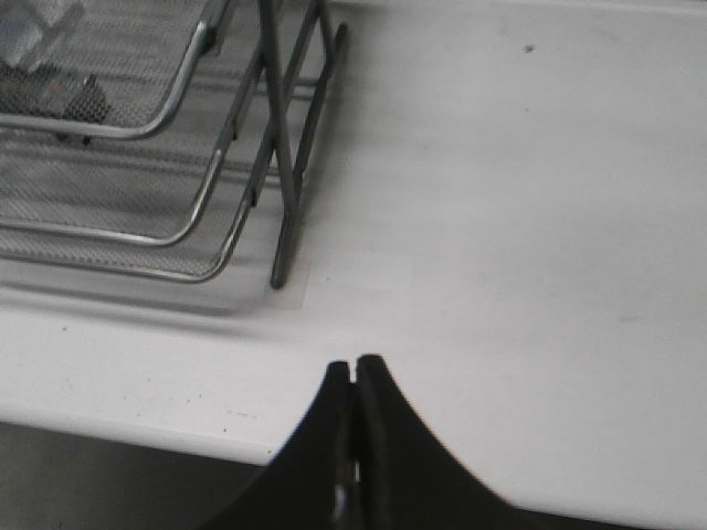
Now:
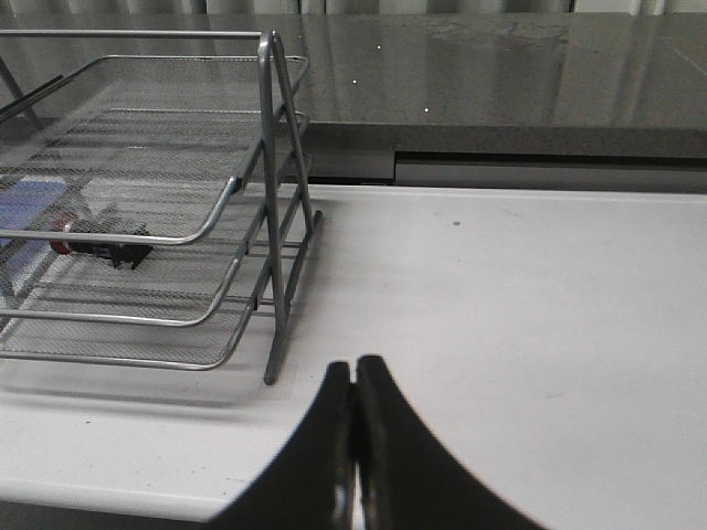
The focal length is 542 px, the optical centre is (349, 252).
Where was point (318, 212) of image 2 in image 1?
[342, 27]
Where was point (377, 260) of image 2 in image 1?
[417, 106]
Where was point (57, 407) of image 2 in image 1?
[27, 306]
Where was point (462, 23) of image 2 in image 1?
out of view
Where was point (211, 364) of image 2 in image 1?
[201, 276]
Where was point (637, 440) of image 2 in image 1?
out of view
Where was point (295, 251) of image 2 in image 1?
[310, 91]
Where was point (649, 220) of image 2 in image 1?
out of view
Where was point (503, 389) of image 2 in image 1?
[569, 308]
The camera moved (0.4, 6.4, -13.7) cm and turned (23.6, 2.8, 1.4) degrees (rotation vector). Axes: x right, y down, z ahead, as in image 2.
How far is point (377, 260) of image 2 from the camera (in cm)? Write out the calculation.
Match in image 1: (417, 106)
Lens distortion: small
Corrected for the turn = (417, 106) rotated by (-23.6, -2.8, -1.4) degrees = (388, 332)
Disparity in y = 332 - 260 = 72 px
Pixels from centre = 332 - 252 = 80 px
Depth = (focal length * move down - pixels from centre * move ahead) / disparity = (542 * 6.4 - 80 * (-13.7)) / 72 = (3468.8 - (-1096)) / 72 = 4564.8 / 72 = 63.4 cm
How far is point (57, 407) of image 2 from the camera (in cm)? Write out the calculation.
Match in image 1: (27, 306)
Lens distortion: small
Corrected for the turn = (27, 306) rotated by (-23.6, -2.8, -1.4) degrees = (-57, 573)
Disparity in y = 573 - 407 = 166 px
Pixels from centre = 573 - 252 = 321 px
Depth = (focal length * move down - pixels from centre * move ahead) / disparity = (542 * 6.4 - 321 * (-13.7)) / 166 = (3468.8 - (-4397.7)) / 166 = 7866.5 / 166 = 47.4 cm
